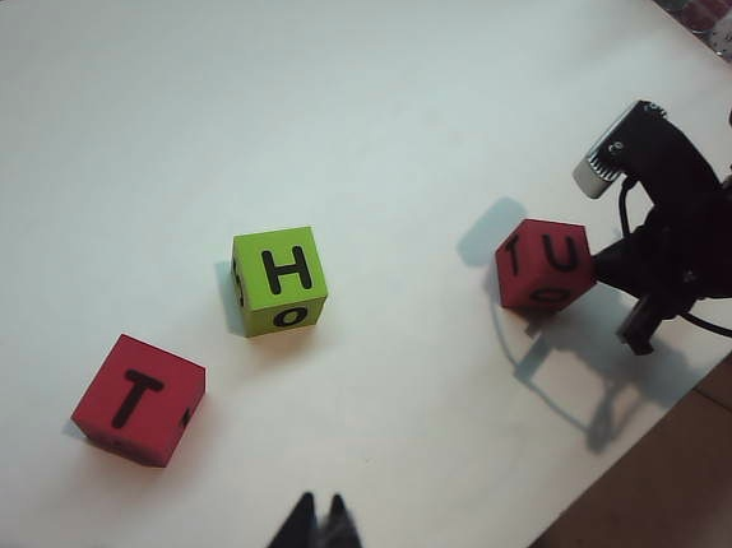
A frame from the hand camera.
<question>I'm wondering how far the counter located at (214,106) is from the blocks located at (278,281). (in centimetres) Digits only.</question>
<answer>18.6</answer>
<question>I'm wondering how far pixel (248,24) is from pixel (183,238). (in centimetres) Digits only.</question>
<answer>21.9</answer>
<question>I'm wondering how far pixel (409,64) is from pixel (436,200). (in centimetres) Digits only.</question>
<answer>14.8</answer>
<question>I'm wondering how far pixel (129,450) is from pixel (659,467). (in centimetres) Digits only.</question>
<answer>124.9</answer>
<question>What is the distance between the camera and the counter located at (214,106), in centimetres? Digits only.</question>
<answer>46.7</answer>
<question>Distance of the blocks located at (278,281) from the lens, in centimetres? Digits only.</question>
<answer>36.0</answer>
